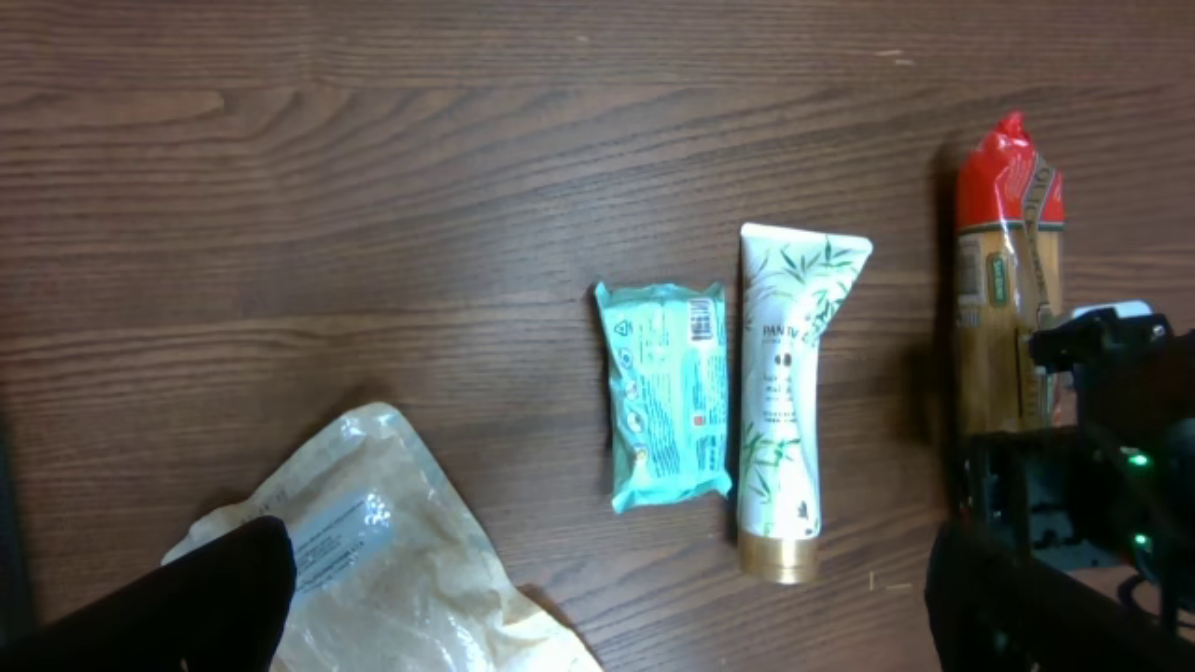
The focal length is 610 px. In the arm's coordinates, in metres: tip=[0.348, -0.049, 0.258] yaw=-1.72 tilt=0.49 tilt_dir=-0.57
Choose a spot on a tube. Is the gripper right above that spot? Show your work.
Tube: at (803, 264)
Going straight down, the gripper lands at: (503, 389)
Error right in the image ≈ 0.174 m
Error up in the image ≈ 0.075 m
Image right, in the arm's axes = (cos(yaw), sin(yaw)) = (cos(-1.72), sin(-1.72)) = (-0.149, -0.989)
Image up, in the arm's axes = (-sin(yaw), cos(yaw)) = (0.989, -0.149)
Move = error right × image right + error up × image up = 0.174 × (-0.149, -0.989) + 0.075 × (0.989, -0.149) = (0.048, -0.183) m
New position = tip + move = (0.348, -0.049) + (0.048, -0.183) = (0.396, -0.232) m
Distance to move = √(0.048² + (-0.183)²) = 0.189 m
Lined up (within 0.02 m)? 0.189 ≥ 0.02, so no
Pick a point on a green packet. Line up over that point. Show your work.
Green packet: at (661, 318)
Going straight down, the gripper lands at: (503, 389)
Error right in the image ≈ 0.088 m
Error up in the image ≈ 0.042 m
Image right, in the arm's axes = (cos(yaw), sin(yaw)) = (cos(-1.72), sin(-1.72)) = (-0.149, -0.989)
Image up, in the arm's axes = (-sin(yaw), cos(yaw)) = (0.989, -0.149)
Move = error right × image right + error up × image up = 0.088 × (-0.149, -0.989) + 0.042 × (0.989, -0.149) = (0.028, -0.093) m
New position = tip + move = (0.348, -0.049) + (0.028, -0.093) = (0.376, -0.142) m
Distance to move = √(0.028² + (-0.093)²) = 0.097 m
Lined up before the move (within 0.02 m)? 0.097 ≥ 0.02, so no
